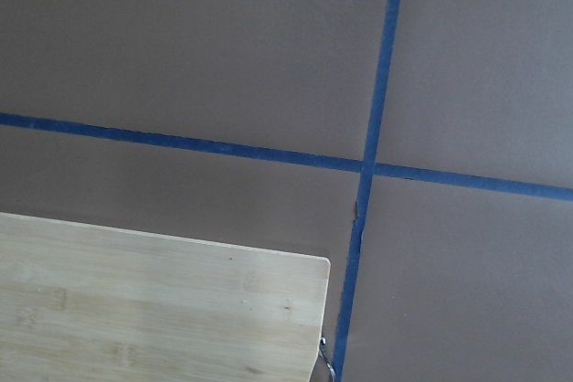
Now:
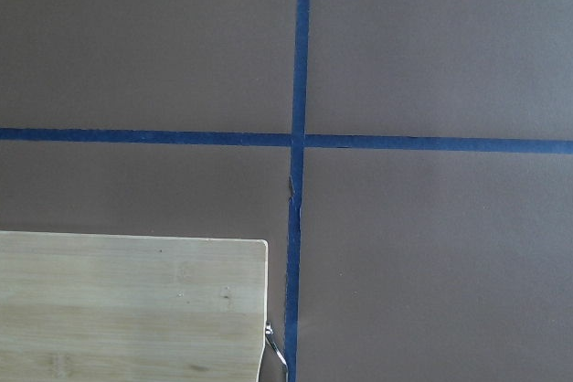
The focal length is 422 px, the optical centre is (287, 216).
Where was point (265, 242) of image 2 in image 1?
[328, 260]
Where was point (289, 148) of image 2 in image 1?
[359, 174]
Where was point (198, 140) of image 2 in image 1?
[273, 157]
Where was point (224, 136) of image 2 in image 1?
[298, 156]
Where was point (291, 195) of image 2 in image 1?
[356, 218]
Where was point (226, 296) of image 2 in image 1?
[287, 307]
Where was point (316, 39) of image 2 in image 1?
[396, 74]
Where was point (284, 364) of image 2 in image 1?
[332, 374]
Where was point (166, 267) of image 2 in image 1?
[234, 274]
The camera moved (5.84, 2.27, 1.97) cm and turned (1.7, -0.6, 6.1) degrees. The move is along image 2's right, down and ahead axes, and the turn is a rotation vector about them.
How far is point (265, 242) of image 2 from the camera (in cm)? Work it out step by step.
In image 1: (328, 260)
Lens distortion: small
Corrected for the turn = (328, 260) rotated by (-1.7, 0.6, -6.1) degrees = (338, 268)
Disparity in x = 338 − 265 = 73 px
Pixels from centre = 338 − 287 = 51 px
Depth = (focal length × move right − pixels from centre × move ahead) / disparity = (422 × 5.84 − 51 × 1.97) / 73 = (2464.48 − 100.47) / 73 = 2364.01 / 73 = 32.4 cm
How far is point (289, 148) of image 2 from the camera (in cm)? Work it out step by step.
In image 1: (359, 174)
Lens distortion: small
Corrected for the turn = (359, 174) rotated by (-1.7, 0.6, -6.1) degrees = (359, 179)
Disparity in x = 359 − 289 = 70 px
Pixels from centre = 359 − 287 = 72 px
Depth = (focal length × move right − pixels from centre × move ahead) / disparity = (422 × 5.84 − 72 × 1.97) / 70 = (2464.48 − 141.84) / 70 = 2322.64 / 70 = 33.2 cm
